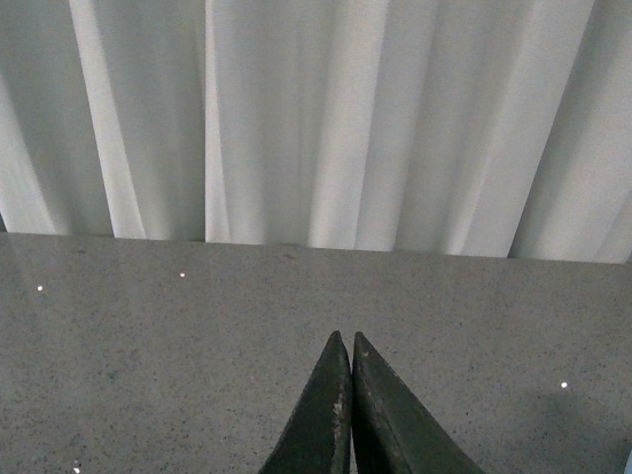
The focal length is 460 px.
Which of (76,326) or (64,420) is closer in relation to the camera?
(64,420)

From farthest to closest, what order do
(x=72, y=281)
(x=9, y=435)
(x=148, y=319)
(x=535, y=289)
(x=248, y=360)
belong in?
(x=535, y=289), (x=72, y=281), (x=148, y=319), (x=248, y=360), (x=9, y=435)

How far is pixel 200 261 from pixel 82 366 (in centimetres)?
21.7

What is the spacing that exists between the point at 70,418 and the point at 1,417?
0.059 metres

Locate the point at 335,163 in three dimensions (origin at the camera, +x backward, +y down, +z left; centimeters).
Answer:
(-59.1, -9.3, -2.4)

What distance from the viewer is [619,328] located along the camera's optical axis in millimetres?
542

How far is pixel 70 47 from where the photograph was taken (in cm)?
52.9

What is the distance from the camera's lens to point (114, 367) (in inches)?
17.17

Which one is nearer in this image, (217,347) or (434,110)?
(217,347)

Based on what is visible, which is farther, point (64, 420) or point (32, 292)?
point (32, 292)

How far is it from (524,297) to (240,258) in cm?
37.4

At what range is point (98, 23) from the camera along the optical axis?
0.472m

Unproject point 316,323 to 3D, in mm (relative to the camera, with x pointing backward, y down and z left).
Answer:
(-518, 98, 0)

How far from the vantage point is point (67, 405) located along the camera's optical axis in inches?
15.47

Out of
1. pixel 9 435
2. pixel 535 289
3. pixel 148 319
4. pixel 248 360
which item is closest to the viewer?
pixel 9 435

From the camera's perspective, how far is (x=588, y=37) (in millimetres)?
537

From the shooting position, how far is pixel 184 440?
14.72 inches

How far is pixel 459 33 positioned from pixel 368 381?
1.755ft

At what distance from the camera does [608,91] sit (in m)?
0.549

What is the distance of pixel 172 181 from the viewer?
2.067 ft

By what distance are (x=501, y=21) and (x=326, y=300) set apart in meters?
0.371

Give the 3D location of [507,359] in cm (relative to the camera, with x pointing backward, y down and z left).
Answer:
(-48.6, 13.0, -20.2)

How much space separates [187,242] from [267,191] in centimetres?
14.2
